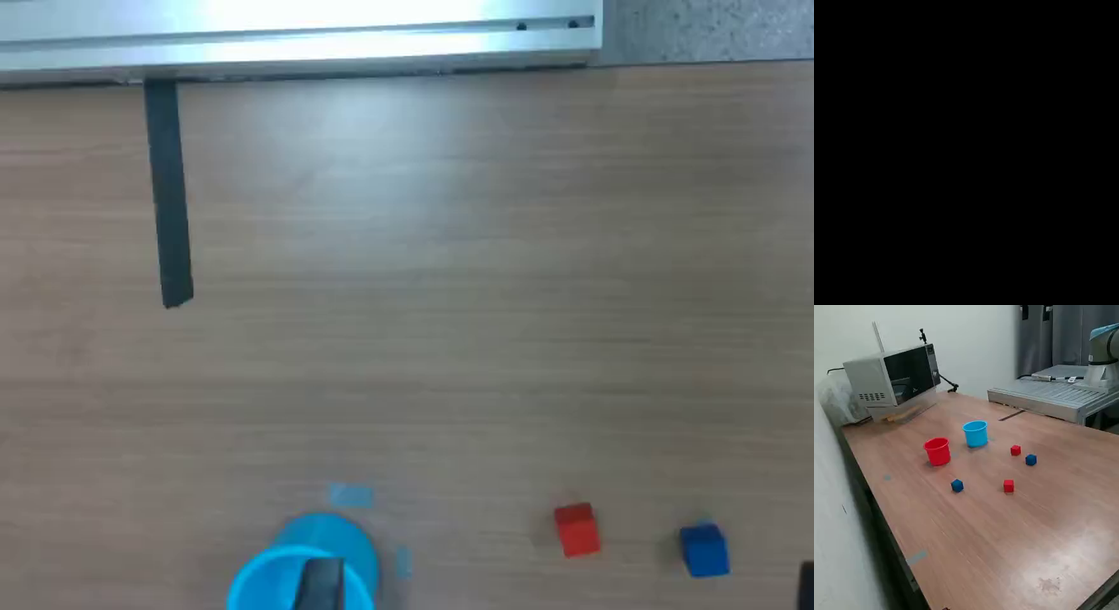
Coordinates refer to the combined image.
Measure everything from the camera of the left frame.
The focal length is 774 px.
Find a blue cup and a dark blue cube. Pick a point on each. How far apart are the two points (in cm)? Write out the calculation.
Blue cup: at (270, 585), depth ≈ 57.7 cm
Dark blue cube: at (704, 548), depth ≈ 52.6 cm
Offset in the image plane ≈ 30.3 cm
Depth offset = 57.7 - 52.6 = 5.1 cm
Total distance = sqrt(offset in the image plane^2 + depth offset^2) = sqrt(30.3^2 + 5.1^2) = 30.7 cm
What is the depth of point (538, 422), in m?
0.55
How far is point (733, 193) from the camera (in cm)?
51.2
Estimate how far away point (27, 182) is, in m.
0.56
